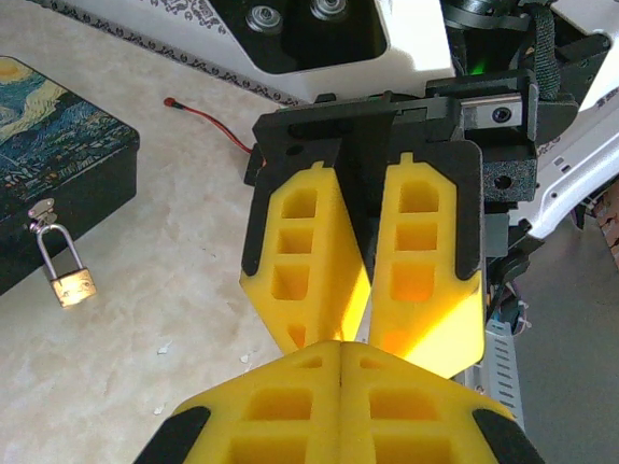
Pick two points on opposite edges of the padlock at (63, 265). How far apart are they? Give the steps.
Physical size ≈ 7.2 cm
Endpoints: (44, 226), (81, 300)
Size in pixels = √((81 − 44)² + (300 − 226)²) = 83 px
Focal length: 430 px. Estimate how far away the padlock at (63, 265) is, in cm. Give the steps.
Distance from the camera = focal length × physical size / size in pixels = 430 × 7.2 / 83 = 37.3 cm
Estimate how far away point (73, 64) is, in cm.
59.4
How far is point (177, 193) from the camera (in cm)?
50.2
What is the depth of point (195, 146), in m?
0.565
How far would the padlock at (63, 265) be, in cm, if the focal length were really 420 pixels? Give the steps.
Distance from the camera = focal length × physical size / size in pixels = 420 × 7.2 / 83 = 36.4 cm
